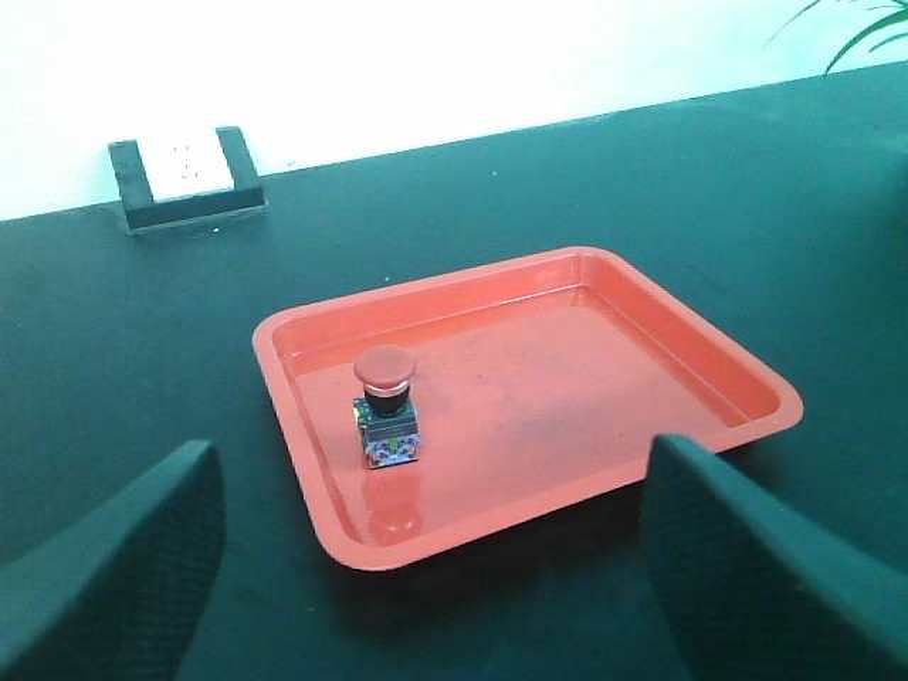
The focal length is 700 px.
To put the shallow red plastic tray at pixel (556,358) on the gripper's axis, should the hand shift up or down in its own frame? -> Down
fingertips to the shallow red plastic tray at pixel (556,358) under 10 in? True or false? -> False
